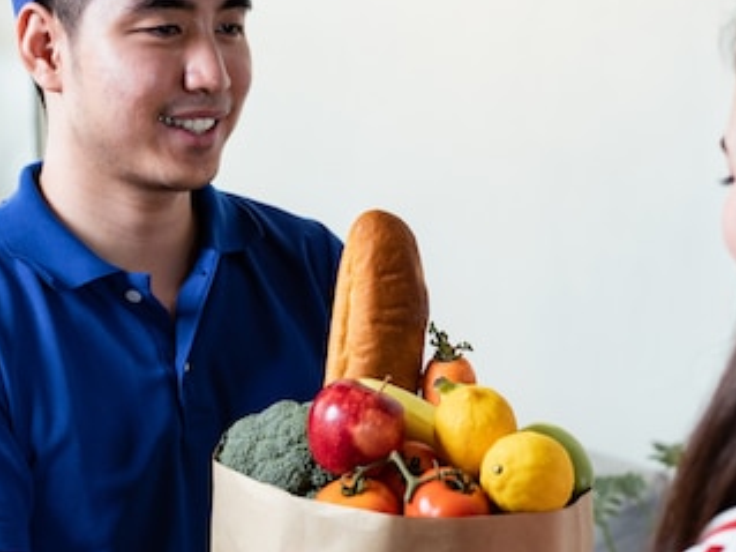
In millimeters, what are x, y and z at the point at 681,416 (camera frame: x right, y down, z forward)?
(620, 278, 3650)

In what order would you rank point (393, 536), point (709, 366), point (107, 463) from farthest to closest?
point (709, 366)
point (107, 463)
point (393, 536)

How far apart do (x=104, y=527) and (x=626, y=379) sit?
2192mm

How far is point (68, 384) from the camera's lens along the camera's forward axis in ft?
5.44

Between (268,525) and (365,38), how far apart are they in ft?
9.02

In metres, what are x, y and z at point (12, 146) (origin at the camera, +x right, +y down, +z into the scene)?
(-0.91, -0.33, 4.84)

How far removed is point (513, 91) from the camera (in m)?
3.78

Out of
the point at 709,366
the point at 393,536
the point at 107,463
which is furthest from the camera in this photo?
the point at 709,366

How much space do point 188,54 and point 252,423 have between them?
0.43 m

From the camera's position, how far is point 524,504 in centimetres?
134

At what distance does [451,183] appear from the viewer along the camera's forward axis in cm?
393

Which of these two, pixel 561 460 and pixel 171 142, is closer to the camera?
pixel 561 460

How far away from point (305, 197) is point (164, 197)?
7.99ft

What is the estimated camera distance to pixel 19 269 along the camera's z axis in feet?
5.59

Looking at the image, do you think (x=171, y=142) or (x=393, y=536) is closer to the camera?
(x=393, y=536)

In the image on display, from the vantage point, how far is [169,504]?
1688 mm

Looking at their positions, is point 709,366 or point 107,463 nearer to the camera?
point 107,463

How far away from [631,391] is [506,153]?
55 cm

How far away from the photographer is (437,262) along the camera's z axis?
398cm

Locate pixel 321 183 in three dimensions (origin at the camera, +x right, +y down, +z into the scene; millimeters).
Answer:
(-103, -206, 4175)

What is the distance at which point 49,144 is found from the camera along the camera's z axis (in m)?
1.84

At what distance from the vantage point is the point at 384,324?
5.03ft

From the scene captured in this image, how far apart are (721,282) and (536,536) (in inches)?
88.4
